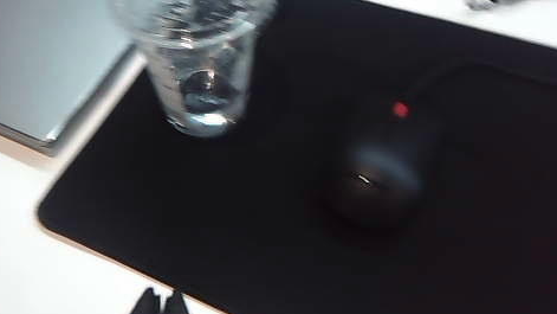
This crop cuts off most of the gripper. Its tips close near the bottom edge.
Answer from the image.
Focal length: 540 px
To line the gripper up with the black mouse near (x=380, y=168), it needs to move ten centimetres right.
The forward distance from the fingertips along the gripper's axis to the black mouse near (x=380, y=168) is nineteen centimetres.
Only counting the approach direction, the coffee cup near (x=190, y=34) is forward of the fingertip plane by twenty-one centimetres.
